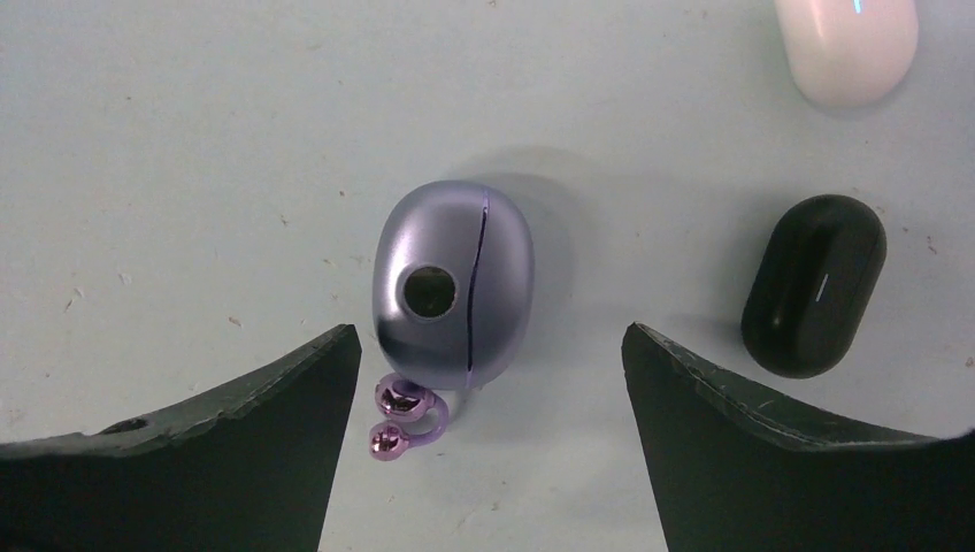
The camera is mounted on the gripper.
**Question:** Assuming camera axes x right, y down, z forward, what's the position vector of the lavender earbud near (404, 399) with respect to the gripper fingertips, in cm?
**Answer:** -2.7, 2.1, 0.8

